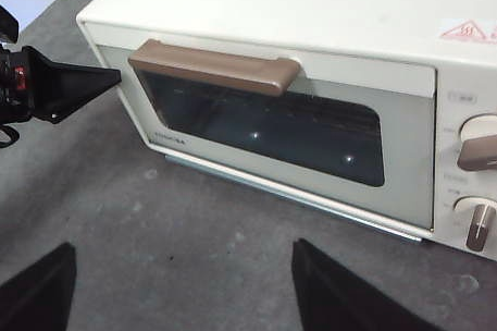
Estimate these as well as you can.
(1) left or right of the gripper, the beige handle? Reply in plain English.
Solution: Right!
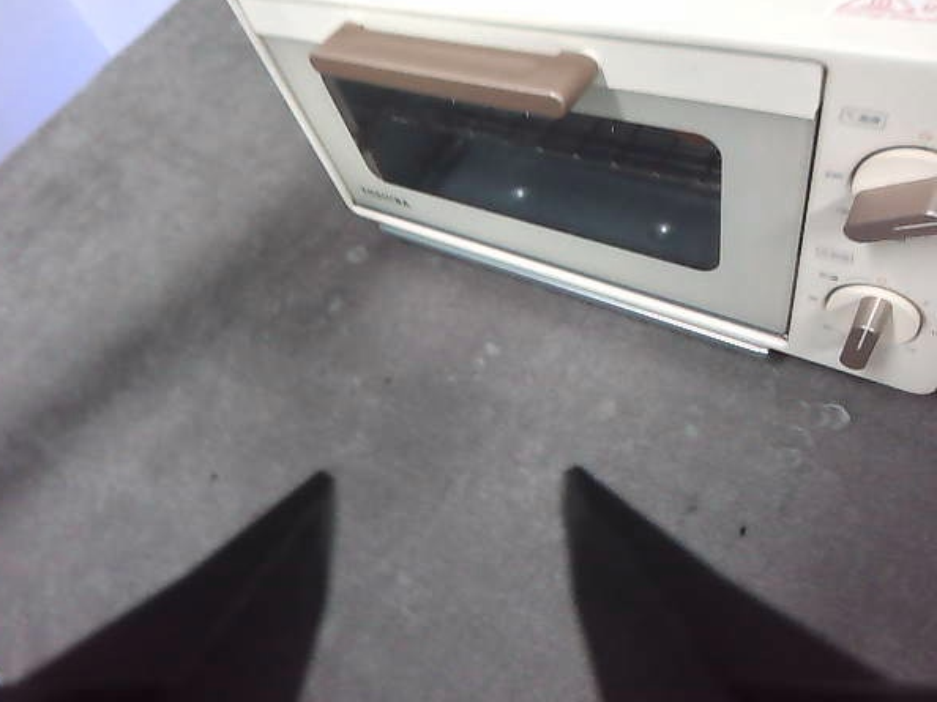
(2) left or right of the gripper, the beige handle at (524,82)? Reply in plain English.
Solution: Right!
